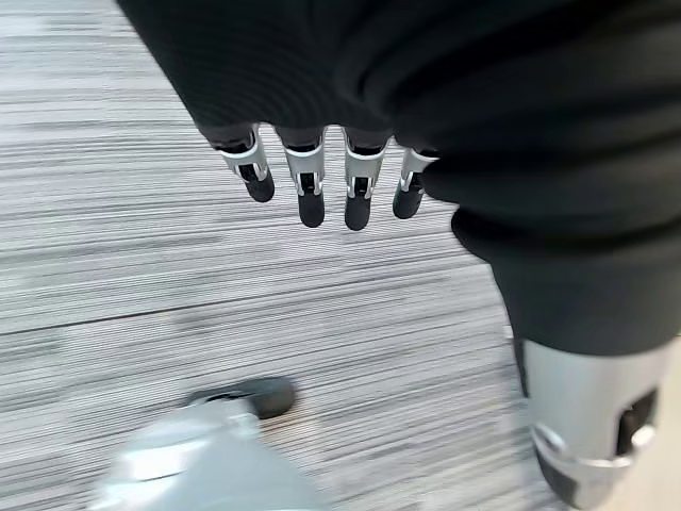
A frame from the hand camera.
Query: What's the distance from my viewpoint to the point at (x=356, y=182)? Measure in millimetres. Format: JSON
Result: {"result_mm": 155}
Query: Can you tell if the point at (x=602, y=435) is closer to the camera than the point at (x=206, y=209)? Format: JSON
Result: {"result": true}
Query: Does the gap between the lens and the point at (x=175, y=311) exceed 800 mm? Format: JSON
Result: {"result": false}
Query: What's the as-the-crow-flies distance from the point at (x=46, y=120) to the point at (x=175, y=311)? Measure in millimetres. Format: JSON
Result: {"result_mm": 352}
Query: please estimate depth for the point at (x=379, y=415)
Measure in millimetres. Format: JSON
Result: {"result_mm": 553}
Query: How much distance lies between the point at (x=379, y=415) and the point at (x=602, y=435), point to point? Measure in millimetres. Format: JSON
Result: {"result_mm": 517}
